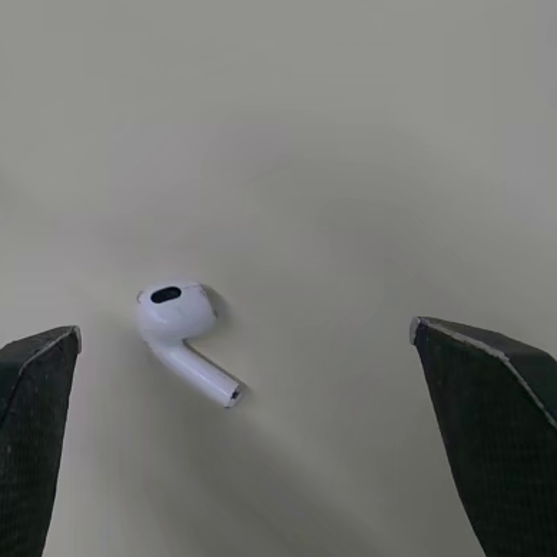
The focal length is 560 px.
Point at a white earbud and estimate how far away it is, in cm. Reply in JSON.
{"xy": [176, 312], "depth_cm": 13.0}
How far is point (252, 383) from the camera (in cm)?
13.3
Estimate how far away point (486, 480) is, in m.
0.076
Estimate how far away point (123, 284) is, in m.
0.139
